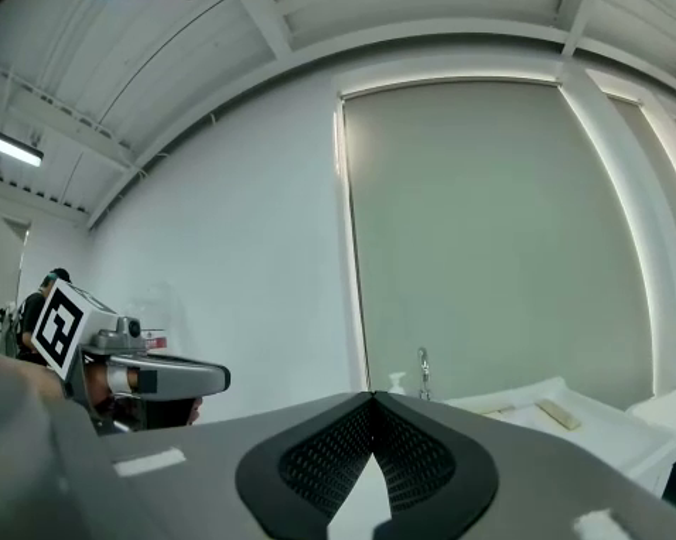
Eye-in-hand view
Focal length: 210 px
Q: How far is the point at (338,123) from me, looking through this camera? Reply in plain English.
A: 1094 millimetres from the camera.
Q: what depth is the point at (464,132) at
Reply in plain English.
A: Its depth is about 919 millimetres.
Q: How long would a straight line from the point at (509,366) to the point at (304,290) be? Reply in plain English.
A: Around 876 millimetres.
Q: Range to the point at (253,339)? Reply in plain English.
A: The point at (253,339) sits about 875 millimetres away.
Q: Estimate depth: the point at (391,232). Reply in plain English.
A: It's about 928 millimetres away.
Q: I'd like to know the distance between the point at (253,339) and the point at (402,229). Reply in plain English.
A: Looks like 799 millimetres.
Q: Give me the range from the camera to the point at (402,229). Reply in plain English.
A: Somewhere near 911 millimetres.
